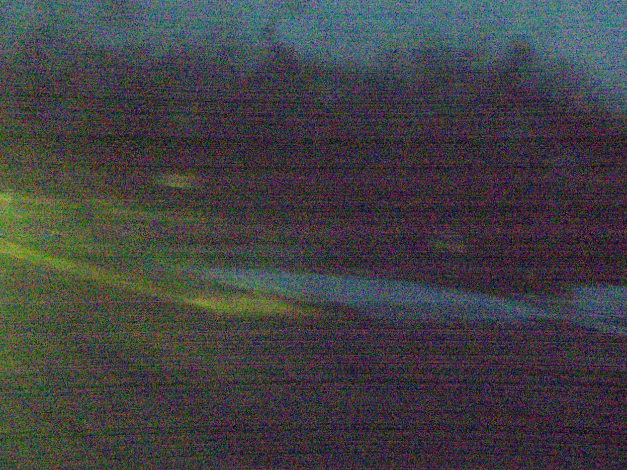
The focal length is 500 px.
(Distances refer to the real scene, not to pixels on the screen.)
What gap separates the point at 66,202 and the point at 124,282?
8.94 feet

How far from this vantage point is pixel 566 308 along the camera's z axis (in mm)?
11703

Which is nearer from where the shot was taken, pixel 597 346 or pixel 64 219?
pixel 597 346

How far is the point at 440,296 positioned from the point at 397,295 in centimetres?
152

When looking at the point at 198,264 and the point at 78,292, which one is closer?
the point at 78,292

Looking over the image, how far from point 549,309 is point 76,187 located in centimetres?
1117

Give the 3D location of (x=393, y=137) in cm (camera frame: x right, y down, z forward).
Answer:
(256, -297, 1562)

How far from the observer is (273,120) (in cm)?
1432

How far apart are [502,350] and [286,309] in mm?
3227

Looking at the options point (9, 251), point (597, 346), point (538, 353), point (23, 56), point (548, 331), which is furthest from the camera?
point (9, 251)

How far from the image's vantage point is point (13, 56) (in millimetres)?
10140

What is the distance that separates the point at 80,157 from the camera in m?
11.3

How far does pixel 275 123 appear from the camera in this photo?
14.2m

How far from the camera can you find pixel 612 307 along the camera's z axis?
13.0 m

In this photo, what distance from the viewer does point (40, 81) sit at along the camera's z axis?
966 centimetres

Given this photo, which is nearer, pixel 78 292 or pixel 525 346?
pixel 525 346

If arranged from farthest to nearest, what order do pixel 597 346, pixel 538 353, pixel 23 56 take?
pixel 23 56 → pixel 597 346 → pixel 538 353

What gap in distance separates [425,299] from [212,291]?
4.65 meters

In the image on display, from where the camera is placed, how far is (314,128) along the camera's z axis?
13.4 meters

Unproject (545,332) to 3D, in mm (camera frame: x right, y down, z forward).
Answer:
(4093, 1654, 8300)

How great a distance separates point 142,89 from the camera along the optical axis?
11.3 meters

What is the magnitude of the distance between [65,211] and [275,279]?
4.16 m

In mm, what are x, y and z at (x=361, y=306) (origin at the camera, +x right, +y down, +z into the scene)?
(855, 1219, 8664)
